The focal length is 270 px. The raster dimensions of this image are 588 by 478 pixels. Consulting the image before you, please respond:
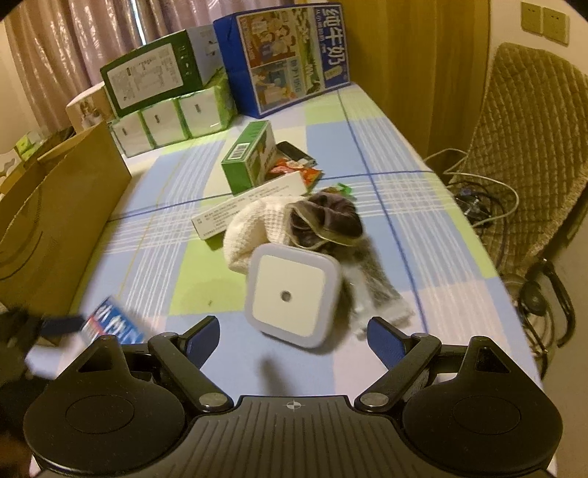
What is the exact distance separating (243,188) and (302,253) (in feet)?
0.55

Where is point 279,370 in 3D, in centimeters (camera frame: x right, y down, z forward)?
(-1.0, 8.6, 19.1)

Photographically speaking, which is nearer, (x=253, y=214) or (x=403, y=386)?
(x=403, y=386)

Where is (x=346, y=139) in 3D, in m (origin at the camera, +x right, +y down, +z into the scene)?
(0.081, -0.179, 0.398)

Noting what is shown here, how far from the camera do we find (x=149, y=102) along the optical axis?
0.42 m

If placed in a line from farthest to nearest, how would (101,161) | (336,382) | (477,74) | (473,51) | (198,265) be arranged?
(477,74) > (473,51) > (101,161) > (198,265) > (336,382)

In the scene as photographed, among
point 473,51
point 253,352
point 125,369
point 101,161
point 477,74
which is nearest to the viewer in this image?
point 125,369

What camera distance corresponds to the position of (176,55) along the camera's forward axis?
0.36 metres

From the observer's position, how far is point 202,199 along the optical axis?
0.35m

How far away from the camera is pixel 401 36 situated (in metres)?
0.51

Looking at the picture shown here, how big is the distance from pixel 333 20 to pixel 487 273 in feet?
1.95

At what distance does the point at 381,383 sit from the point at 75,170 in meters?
0.42

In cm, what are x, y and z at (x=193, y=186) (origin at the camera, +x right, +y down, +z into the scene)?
(-14.7, -9.9, 37.7)

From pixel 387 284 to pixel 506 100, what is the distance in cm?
70.4

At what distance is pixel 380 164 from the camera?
344 millimetres

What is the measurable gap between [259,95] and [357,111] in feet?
0.63

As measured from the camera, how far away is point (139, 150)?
500 millimetres

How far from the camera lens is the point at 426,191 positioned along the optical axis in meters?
0.30

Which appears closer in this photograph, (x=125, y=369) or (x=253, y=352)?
(x=125, y=369)

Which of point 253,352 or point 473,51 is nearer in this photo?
point 253,352

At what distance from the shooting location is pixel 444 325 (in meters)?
0.19

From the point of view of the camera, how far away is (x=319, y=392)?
17.5 cm

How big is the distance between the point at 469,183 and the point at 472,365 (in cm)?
86.7
